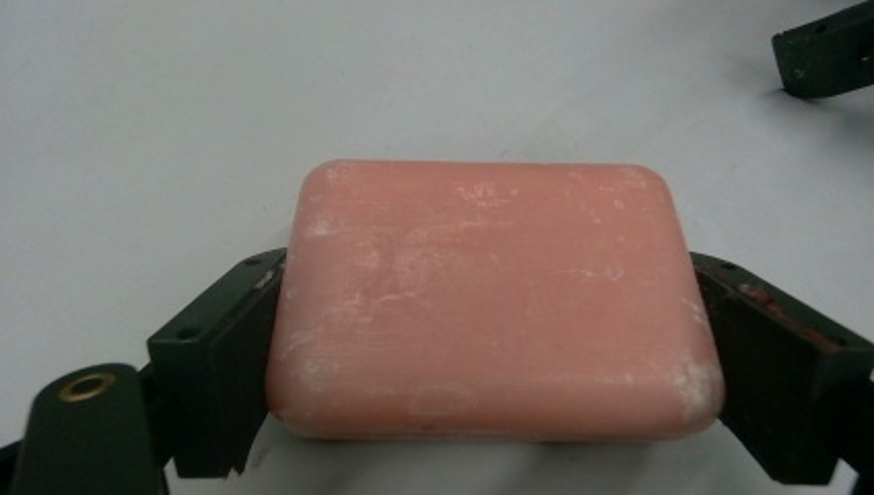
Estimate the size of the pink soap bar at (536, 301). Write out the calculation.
True size ≈ 6.9 cm
Edges: (282, 299), (702, 303)
Size in pixels = √((702 − 282)² + (303 − 299)²) = 420 px
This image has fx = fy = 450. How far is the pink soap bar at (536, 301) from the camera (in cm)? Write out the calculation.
Depth = focal length × true size ÷ size in pixels = 450 × 6.9 ÷ 420 = 7.4 cm
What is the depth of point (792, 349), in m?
0.064
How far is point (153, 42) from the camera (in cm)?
14.9
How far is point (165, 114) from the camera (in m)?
0.133
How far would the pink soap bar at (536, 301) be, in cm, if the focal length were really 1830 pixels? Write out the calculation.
Depth = focal length × true size ÷ size in pixels = 1830 × 6.9 ÷ 420 = 30.1 cm
